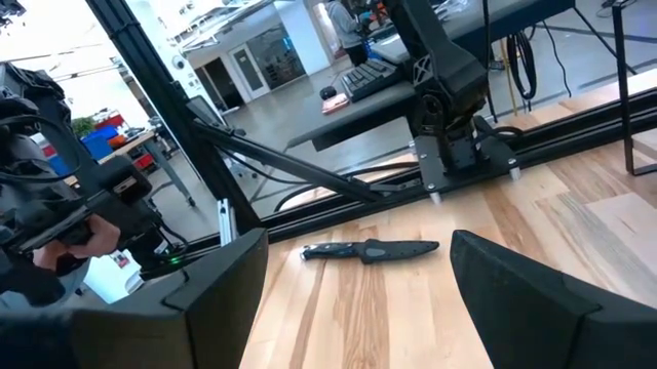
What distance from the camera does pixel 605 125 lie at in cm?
42.0

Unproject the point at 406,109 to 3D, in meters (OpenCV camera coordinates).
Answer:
(0.188, -0.187, 0.812)

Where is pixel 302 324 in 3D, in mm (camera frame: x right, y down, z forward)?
(-30, 157, 376)

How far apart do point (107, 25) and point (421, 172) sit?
1.563 feet

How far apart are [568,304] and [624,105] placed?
36.5 cm

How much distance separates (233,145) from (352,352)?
0.327m

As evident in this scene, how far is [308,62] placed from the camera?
4407 mm

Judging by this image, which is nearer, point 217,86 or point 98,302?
point 98,302

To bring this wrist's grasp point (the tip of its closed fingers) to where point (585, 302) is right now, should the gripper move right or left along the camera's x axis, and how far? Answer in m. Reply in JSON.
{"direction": "right", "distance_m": 0.037}

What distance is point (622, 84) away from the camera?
306mm

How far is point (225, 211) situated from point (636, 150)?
53.2cm

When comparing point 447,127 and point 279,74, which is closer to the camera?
point 447,127

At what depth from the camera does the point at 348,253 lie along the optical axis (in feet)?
1.443

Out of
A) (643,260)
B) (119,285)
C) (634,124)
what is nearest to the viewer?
(643,260)

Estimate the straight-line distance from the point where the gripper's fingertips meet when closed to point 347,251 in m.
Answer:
0.339

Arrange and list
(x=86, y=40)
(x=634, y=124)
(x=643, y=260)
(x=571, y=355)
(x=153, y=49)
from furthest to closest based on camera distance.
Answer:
(x=86, y=40), (x=153, y=49), (x=634, y=124), (x=643, y=260), (x=571, y=355)

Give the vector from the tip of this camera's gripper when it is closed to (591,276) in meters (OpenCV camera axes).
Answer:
(0.210, 0.058, 0.168)

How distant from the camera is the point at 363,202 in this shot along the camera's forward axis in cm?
51.2

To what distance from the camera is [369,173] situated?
636mm

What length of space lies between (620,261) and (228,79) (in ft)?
15.082

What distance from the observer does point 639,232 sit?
29.3 centimetres

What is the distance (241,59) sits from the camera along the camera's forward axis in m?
4.304

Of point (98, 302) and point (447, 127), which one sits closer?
point (447, 127)

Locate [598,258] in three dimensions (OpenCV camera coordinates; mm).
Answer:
(235, 64, 288)

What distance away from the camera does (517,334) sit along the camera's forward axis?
0.074 metres

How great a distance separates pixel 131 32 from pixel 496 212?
523 millimetres

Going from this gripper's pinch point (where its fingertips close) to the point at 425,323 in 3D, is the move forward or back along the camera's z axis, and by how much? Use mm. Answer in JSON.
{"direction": "forward", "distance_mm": 199}
